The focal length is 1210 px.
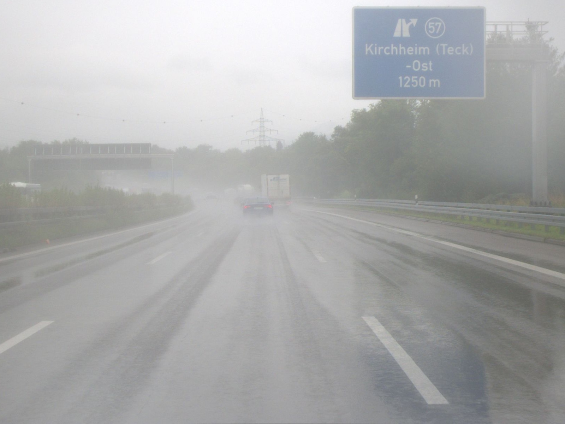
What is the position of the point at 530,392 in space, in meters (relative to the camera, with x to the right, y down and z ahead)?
(10.15, 7.33, 49.49)

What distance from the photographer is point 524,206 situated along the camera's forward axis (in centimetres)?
4951

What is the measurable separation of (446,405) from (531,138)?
11.4 m

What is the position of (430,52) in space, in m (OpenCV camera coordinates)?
(6.09, -6.47, 49.57)

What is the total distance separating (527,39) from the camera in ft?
161

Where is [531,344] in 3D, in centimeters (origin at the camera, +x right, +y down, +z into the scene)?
(1024, 543, 4985)

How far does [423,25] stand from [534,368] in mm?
14650

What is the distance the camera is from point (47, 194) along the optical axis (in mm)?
43749

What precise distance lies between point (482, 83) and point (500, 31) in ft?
7.20

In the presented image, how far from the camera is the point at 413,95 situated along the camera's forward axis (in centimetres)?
4964

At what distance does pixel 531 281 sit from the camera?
163 ft

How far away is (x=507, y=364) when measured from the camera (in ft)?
163

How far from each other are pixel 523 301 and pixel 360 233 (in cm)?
717

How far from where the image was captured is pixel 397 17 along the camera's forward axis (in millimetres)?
49536

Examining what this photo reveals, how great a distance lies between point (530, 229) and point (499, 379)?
38.8 ft

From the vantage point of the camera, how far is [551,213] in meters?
49.5

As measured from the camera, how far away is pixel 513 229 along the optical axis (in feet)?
137

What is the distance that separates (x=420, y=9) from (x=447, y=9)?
3.58ft
